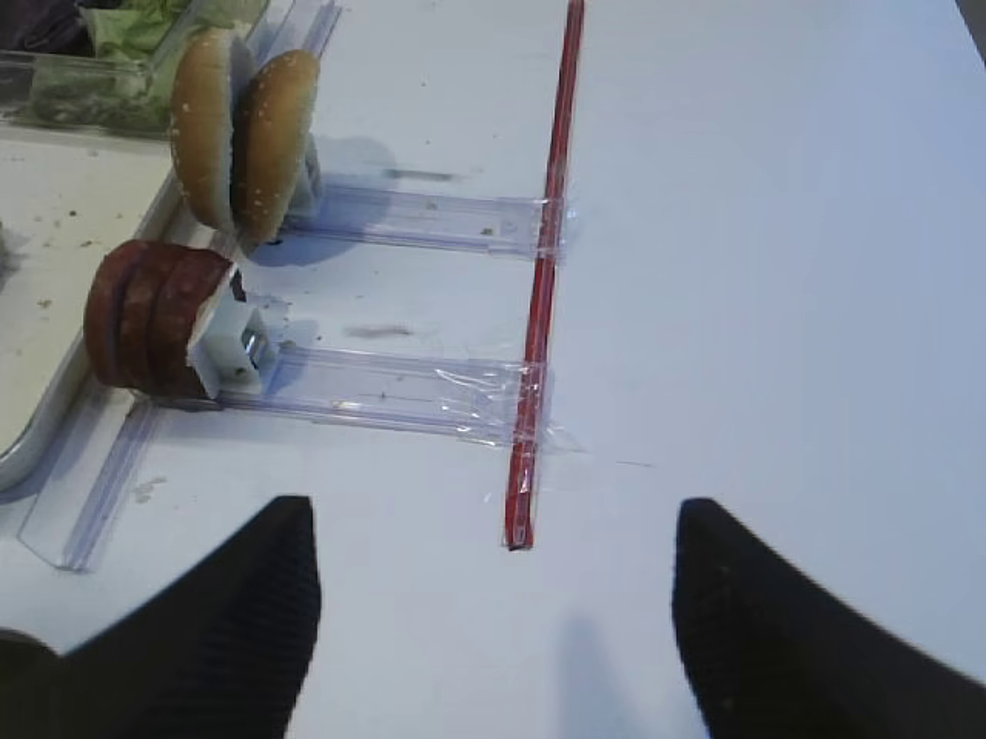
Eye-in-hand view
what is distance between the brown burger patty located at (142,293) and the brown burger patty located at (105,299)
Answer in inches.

0.5 in

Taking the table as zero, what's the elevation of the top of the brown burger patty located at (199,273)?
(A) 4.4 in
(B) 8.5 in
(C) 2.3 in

C

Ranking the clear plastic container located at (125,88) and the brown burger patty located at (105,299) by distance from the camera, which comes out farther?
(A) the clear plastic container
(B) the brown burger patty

A

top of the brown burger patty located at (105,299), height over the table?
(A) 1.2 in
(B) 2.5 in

B

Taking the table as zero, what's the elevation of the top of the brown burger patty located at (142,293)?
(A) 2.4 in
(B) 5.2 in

A

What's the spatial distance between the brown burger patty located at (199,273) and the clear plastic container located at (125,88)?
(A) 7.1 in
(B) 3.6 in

A

